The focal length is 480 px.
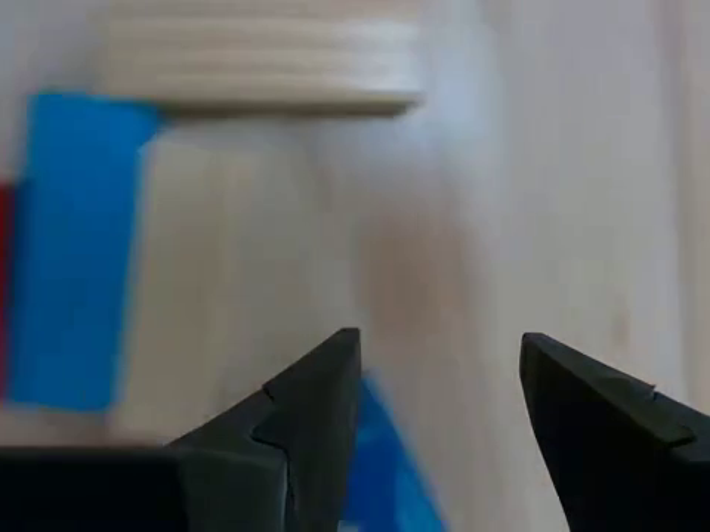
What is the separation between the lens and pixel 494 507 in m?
0.158

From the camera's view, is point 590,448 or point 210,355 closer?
point 590,448

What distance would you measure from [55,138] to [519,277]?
0.127m

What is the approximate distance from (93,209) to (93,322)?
0.028 metres

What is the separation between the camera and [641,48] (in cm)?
13.9

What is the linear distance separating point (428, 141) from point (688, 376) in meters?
0.123

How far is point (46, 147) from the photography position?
0.115m

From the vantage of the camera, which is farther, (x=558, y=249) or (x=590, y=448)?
(x=558, y=249)

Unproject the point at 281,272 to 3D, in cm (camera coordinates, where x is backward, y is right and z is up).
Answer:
(-13.9, -2.0, -0.2)

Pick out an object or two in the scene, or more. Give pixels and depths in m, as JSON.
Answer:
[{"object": "blue block", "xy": [73, 247], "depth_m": 0.119}]

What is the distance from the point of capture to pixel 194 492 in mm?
40

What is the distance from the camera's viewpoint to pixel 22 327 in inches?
4.71

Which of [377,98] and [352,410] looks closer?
[352,410]

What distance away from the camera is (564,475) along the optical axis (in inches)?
3.17

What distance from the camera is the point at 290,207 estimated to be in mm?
136

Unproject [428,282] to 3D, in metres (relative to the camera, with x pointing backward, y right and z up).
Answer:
(-0.144, 0.022, -0.005)

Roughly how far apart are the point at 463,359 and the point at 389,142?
0.070 meters

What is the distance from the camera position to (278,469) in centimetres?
5.8
